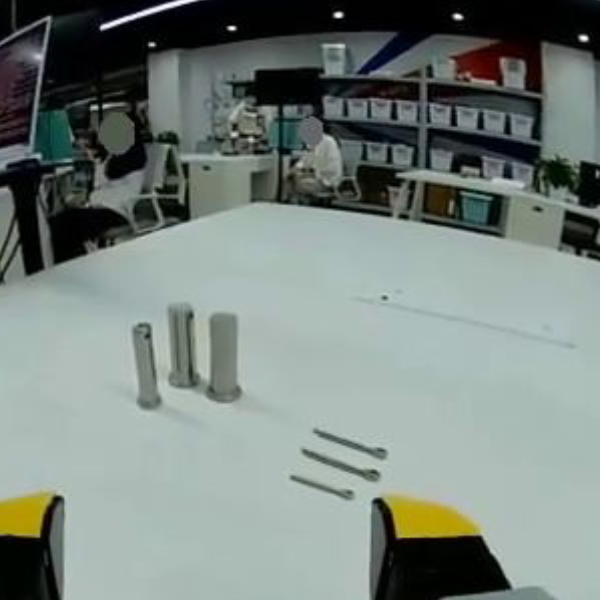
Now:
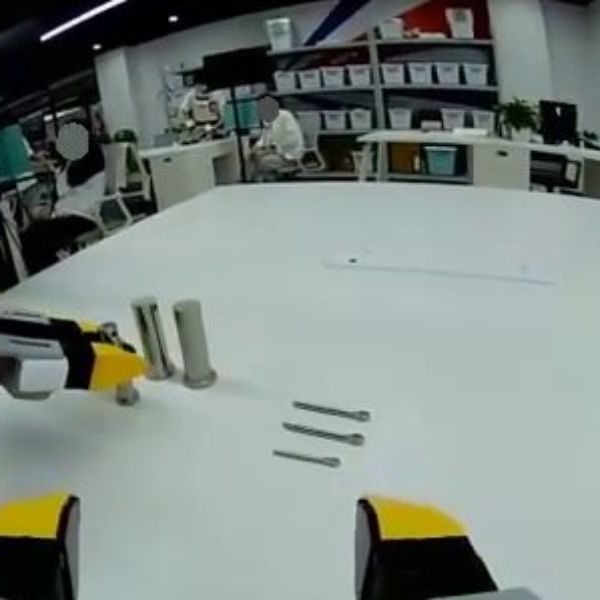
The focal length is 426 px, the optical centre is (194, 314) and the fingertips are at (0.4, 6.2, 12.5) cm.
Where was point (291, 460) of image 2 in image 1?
[307, 487]
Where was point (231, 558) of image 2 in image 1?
[240, 573]
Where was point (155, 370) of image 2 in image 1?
[180, 377]
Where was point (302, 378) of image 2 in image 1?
[323, 406]
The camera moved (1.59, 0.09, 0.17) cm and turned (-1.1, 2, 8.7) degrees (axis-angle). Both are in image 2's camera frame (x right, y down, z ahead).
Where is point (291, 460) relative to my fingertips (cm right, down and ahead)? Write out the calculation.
Same point in image 1: (307, 487)
Lens distortion: too large to triangulate
Estimated depth ≈ 23.2 cm
Right of the camera ≈ 5.6 cm
Down from the camera ≈ 8.4 cm
Offset = (right, down, depth) − fingertips = (5.6, 8.4, 23.2) − (0.4, 6.2, 12.5) = (5.2, 2.2, 10.7) cm
If I closed now, would that point be between the fingertips? no
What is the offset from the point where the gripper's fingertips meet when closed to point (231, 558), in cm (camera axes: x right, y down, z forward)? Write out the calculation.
Same point in image 1: (240, 573)
Lens distortion: too large to triangulate
Estimated depth ≈ 17.8 cm
Right of the camera ≈ 1.8 cm
Down from the camera ≈ 11.6 cm
Offset = (right, down, depth) − fingertips = (1.8, 11.6, 17.8) − (0.4, 6.2, 12.5) = (1.4, 5.4, 5.3) cm
If I closed now, would that point be between the fingertips? no
